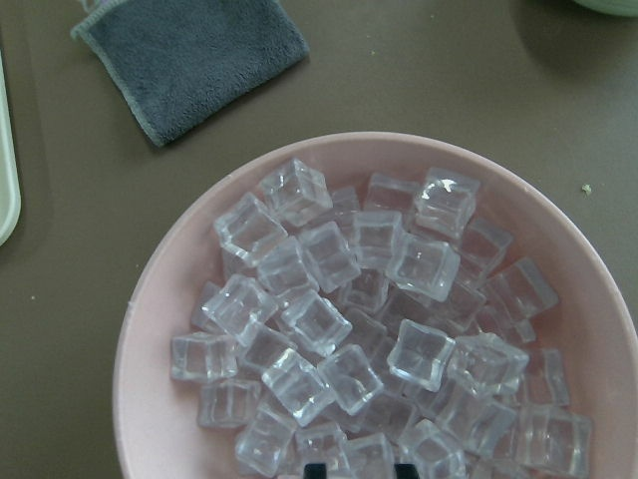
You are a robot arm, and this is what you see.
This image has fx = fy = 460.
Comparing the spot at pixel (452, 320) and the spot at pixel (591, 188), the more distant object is the spot at pixel (591, 188).
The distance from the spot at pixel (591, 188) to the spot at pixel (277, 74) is 229 millimeters.
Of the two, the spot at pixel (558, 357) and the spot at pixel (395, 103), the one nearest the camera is the spot at pixel (558, 357).
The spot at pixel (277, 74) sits 335 millimeters from the camera.
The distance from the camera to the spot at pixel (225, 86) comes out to 327 millimeters.
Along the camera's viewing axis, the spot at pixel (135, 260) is 319 millimeters out.
